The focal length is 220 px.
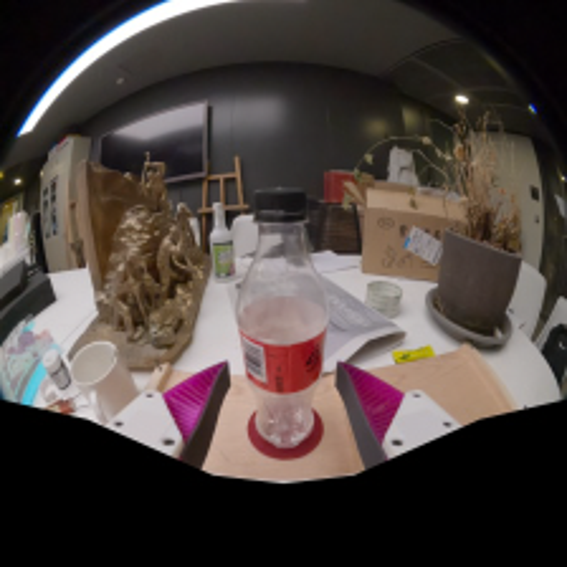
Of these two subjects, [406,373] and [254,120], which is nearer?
[406,373]

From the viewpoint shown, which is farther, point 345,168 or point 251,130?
point 345,168

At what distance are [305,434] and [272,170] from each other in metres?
2.220

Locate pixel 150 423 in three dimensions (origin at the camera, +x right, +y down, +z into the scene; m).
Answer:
(-0.057, 0.061, 0.065)

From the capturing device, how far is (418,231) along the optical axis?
0.567m

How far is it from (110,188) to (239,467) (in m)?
0.582

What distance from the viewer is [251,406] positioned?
0.821ft

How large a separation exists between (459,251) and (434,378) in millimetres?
235

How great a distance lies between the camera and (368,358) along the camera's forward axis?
333mm

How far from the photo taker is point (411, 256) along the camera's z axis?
1.992ft

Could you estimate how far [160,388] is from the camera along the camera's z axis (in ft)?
0.828

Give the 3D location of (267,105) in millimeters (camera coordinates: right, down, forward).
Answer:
(-184, -1829, 1719)

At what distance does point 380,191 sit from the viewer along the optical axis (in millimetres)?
620

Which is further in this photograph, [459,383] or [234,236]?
[234,236]

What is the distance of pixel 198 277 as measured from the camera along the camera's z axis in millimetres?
549

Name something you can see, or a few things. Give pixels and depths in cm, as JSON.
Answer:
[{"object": "worktop", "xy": [416, 325], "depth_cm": 40.5}, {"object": "bottle", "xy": [282, 335], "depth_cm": 12.4}]

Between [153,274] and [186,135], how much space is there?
2.034 m

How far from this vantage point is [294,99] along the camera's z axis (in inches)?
67.64
